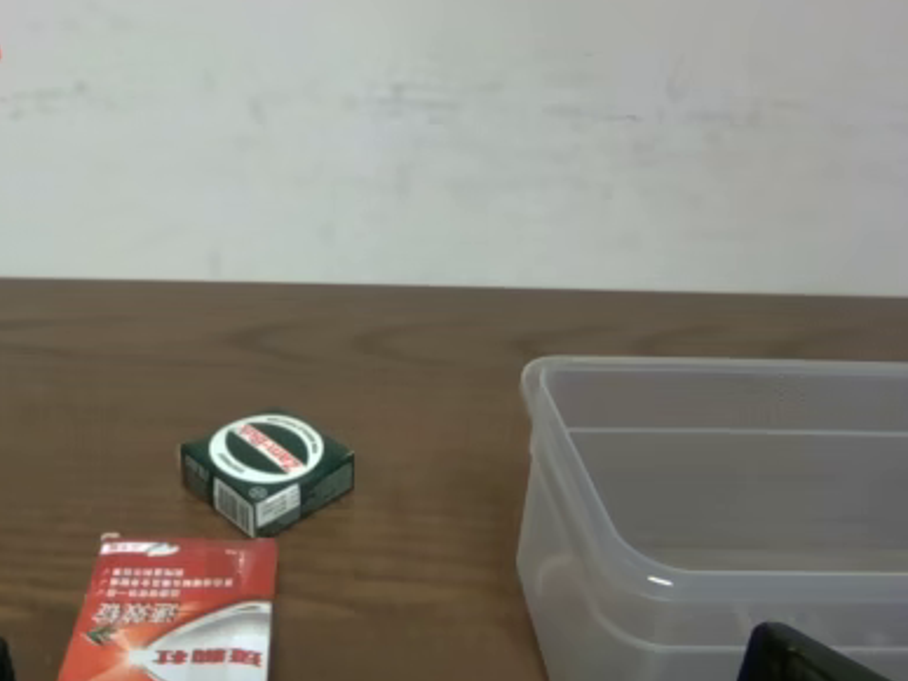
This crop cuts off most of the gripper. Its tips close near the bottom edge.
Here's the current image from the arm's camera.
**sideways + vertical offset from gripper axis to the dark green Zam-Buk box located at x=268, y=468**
left 0.044 m; down 0.117 m

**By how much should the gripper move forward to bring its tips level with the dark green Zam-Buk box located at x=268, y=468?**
0.241 m

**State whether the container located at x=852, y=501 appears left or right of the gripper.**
right

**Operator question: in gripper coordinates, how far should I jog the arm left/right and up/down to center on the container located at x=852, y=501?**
right 0.225 m; down 0.123 m

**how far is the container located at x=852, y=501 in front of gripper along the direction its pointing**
0.221 m

